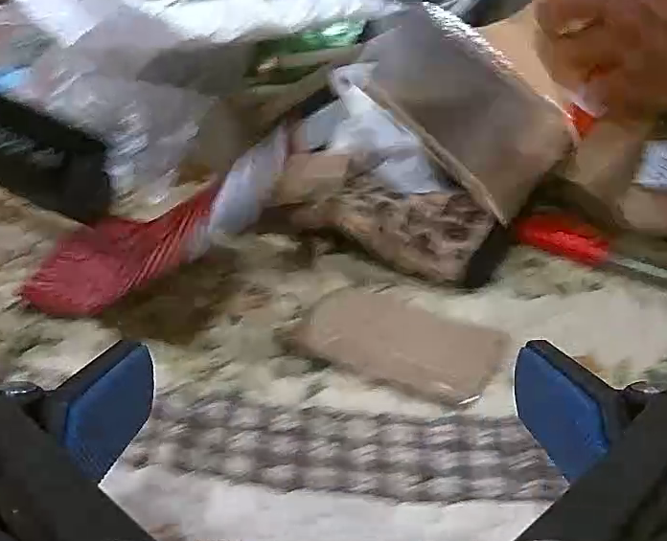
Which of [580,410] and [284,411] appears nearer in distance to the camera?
[580,410]

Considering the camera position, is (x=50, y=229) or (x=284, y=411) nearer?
(x=284, y=411)

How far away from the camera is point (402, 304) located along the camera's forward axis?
0.793ft

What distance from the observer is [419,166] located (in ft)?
0.927

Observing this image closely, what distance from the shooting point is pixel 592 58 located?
252mm

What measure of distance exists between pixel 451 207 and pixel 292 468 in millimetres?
126

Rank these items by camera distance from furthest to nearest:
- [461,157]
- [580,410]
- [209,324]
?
[461,157], [209,324], [580,410]

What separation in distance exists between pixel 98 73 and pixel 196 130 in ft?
0.154

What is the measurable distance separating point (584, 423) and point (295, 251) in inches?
7.07

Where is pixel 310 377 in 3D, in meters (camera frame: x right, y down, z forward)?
(-0.007, 0.032, 0.213)

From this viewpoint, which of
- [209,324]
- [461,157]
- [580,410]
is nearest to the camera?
[580,410]

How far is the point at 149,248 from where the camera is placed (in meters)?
0.239

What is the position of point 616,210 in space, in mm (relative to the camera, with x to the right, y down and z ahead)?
(106, -21, 254)

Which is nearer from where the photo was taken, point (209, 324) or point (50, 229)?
point (209, 324)

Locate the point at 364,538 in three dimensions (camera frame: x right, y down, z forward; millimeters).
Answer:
(7, 63, 161)

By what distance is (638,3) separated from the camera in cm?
21.8

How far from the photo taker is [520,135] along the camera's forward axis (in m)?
0.256

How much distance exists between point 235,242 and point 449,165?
0.289 feet

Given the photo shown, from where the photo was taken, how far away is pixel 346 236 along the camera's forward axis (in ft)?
0.913

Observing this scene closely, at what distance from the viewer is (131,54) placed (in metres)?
0.259

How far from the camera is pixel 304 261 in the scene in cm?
26.8

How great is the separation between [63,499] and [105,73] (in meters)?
0.232

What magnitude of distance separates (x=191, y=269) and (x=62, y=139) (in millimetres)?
119
